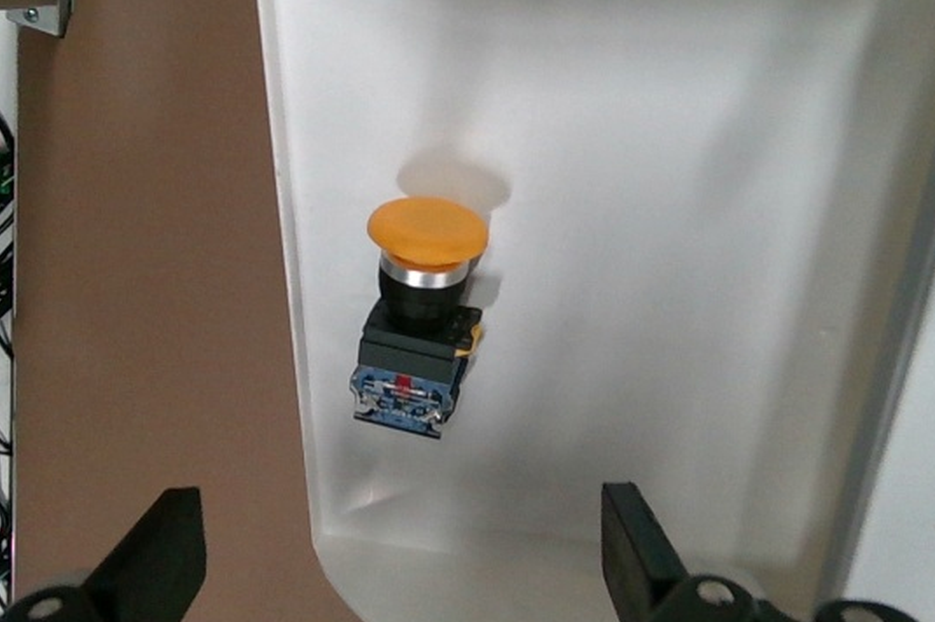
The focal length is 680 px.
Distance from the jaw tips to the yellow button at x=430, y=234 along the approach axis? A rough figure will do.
That'd be 0.06 meters.

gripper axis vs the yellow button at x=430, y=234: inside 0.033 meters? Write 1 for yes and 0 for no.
0

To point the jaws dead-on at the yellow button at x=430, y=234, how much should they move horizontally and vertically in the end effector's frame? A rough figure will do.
It's 0.01 meters to the right and 0.06 meters up in the gripper's frame.

